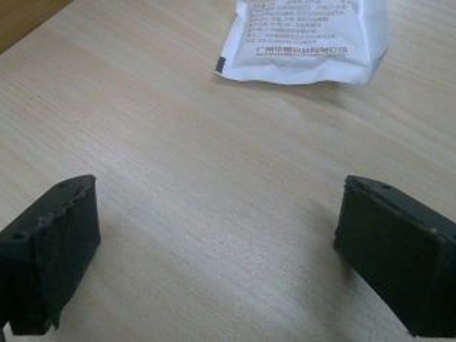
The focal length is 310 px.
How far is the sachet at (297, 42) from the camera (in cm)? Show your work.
Real span: about 6.5 cm
Edge pixels: (225, 42), (388, 42)
Span in the image = 388 - 225 = 163 px
Depth = focal length * real span / span in the image = 310 * 6.5 / 163 = 12.4 cm
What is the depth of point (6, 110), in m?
0.129
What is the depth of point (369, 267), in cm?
7.8
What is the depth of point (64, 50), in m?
0.145
